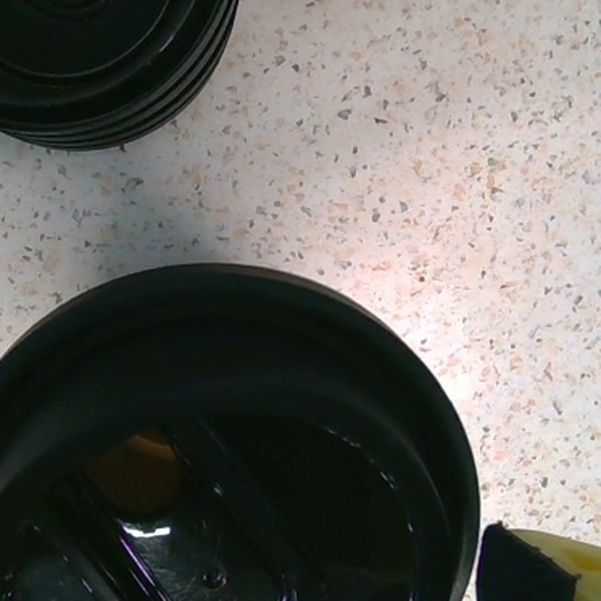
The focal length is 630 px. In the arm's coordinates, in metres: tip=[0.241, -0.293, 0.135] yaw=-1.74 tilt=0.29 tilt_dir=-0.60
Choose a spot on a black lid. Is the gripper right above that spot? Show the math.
Black lid: pixel (73, 47)
Where the gripper would land: (222, 557)
Gap right in the image: about -0.026 m
Gap up in the image: about 0.088 m
Image right, in the arm's axes = (cos(yaw), sin(yaw)) = (cos(-1.74), sin(-1.74)) = (-0.168, -0.986)
Image up, in the arm's axes = (-sin(yaw), cos(yaw)) = (0.986, -0.168)
Move = gap right * image right + gap up * image up = -0.026 * (-0.168, -0.986) + 0.088 * (0.986, -0.168) = (0.091, 0.011) m
Goal = tip + move = (0.241, -0.293) + (0.091, 0.011) = (0.332, -0.282) m
Length of the move = sqrt(0.091^2 + 0.011^2) = 0.092 m
Lined up (within 0.02 m)? 0.092 >= 0.02, so no
